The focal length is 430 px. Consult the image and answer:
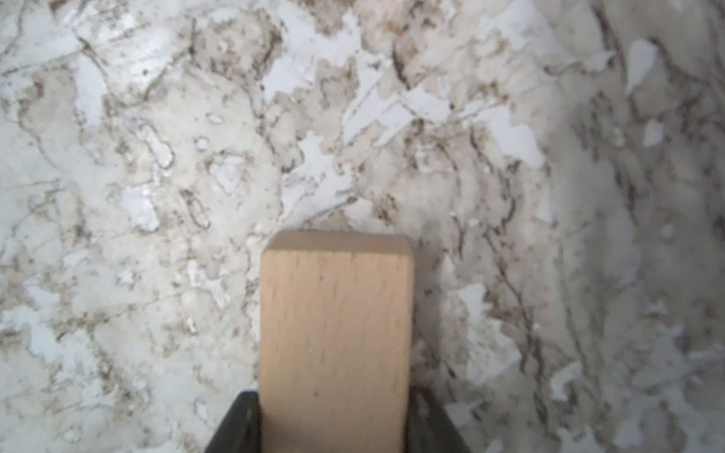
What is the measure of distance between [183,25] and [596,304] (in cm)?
10.4

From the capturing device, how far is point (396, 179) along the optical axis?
0.093m

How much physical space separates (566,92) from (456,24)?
2.6 centimetres

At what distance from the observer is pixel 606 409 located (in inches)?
4.14

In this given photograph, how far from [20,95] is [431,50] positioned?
9.1cm

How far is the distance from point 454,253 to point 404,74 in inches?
1.47

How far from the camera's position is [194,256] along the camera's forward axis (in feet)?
0.314

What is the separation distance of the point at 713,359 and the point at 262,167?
104 millimetres

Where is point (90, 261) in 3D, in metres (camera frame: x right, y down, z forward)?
(-0.063, 0.007, 0.095)

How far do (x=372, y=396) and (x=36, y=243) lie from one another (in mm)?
82

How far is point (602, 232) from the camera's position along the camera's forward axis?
0.315 ft

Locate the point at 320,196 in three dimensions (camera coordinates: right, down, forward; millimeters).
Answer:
(-9, -6, 93)

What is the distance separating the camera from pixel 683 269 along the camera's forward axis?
0.098m

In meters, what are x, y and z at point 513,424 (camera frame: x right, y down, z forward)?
(0.033, 0.041, 0.106)

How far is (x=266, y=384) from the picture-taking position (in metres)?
0.087

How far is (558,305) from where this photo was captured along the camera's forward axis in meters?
0.100

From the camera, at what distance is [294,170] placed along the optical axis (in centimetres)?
9.2

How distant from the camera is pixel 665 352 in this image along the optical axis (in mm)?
102
